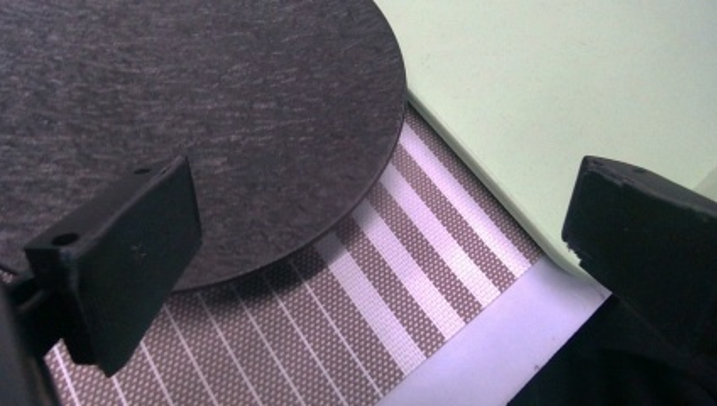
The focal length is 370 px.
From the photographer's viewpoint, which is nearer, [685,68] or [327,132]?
[327,132]

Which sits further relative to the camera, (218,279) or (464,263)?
(464,263)

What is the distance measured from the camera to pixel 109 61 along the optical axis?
0.18 metres

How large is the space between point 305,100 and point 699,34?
0.28 m

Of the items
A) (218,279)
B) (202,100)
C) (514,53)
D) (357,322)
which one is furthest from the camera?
(514,53)

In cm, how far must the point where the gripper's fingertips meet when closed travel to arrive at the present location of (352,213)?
6.5

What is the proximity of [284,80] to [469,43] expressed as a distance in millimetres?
119

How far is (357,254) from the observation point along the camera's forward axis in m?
0.16

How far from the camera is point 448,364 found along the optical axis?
5.86 inches

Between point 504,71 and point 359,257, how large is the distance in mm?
145

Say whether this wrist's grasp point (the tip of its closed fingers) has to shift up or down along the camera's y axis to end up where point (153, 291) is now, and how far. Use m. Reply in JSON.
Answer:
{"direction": "down", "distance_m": 0.022}

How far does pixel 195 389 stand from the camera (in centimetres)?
13.4

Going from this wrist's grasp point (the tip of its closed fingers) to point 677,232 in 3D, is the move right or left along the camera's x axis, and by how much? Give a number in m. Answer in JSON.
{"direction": "right", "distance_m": 0.052}

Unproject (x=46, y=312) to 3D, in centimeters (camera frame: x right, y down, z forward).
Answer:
(-4.6, 1.6, 5.4)

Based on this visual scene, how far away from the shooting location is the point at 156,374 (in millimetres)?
134

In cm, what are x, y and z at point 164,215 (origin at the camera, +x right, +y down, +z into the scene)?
(-3.9, 0.2, 7.3)

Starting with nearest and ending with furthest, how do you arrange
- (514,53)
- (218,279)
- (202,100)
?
(218,279) → (202,100) → (514,53)

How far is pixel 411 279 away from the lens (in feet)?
0.53

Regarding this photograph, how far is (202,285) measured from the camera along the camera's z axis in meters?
0.13

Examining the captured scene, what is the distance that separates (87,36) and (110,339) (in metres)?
0.19

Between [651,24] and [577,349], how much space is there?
23.6cm

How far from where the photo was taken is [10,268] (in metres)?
0.13

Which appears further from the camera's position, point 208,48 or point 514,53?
point 514,53

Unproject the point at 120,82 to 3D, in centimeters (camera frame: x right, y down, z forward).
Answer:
(-11.5, -5.9, 17.6)

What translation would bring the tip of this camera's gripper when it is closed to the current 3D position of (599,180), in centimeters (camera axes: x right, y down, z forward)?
(4.6, 0.0, -3.0)

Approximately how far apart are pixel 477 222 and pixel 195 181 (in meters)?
0.13

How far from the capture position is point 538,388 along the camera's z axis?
149 millimetres
